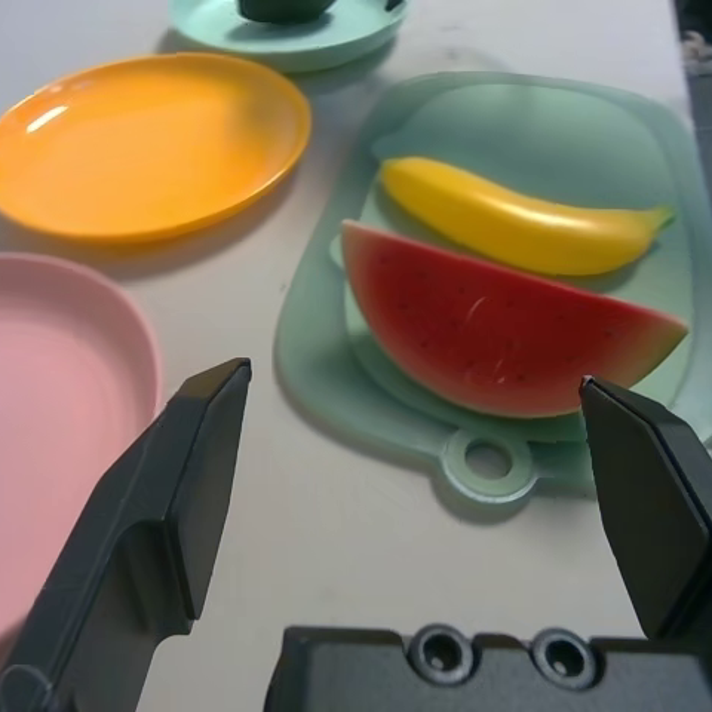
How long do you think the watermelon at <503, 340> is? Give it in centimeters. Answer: 10.7 centimeters
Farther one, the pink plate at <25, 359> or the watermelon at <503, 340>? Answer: the pink plate
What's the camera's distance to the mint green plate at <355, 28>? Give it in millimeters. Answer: 481 millimeters
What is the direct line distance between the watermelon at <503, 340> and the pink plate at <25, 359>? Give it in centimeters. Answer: 22.0 centimeters
